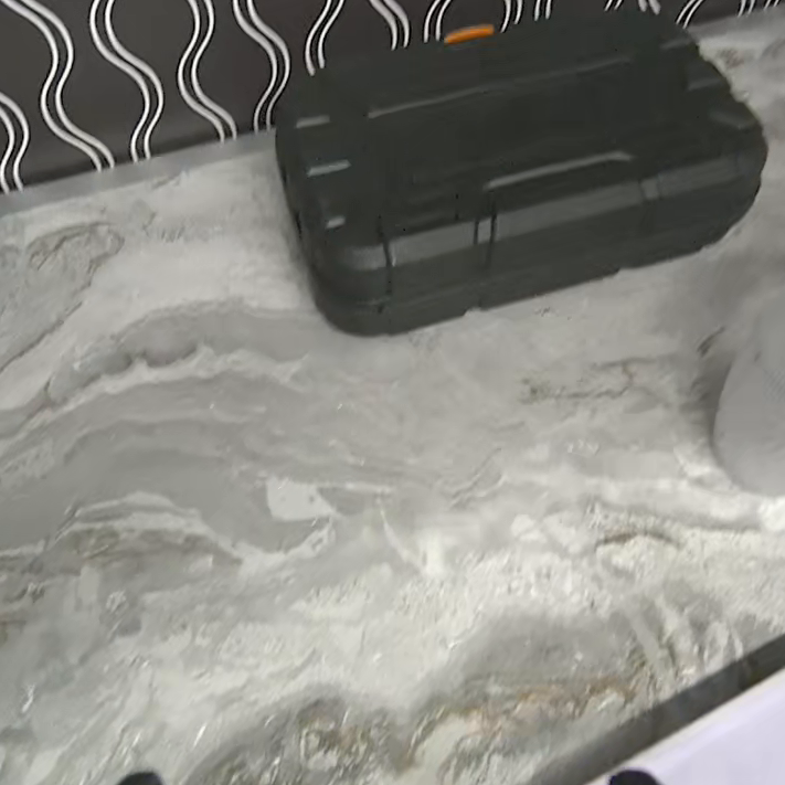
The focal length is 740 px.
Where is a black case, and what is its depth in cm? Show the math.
Pixel: (500, 166)
Opposite edges: (294, 217), (734, 97)
Apparent size = sqrt((734 - 294)^2 + (217 - 97)^2) = 456 px
Physical size: about 24.0 cm
Depth = focal length * physical size / apparent size = 740 * 24.0 / 456 = 38.9 cm
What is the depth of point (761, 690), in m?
0.30
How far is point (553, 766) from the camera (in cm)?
29.9
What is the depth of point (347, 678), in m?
0.31
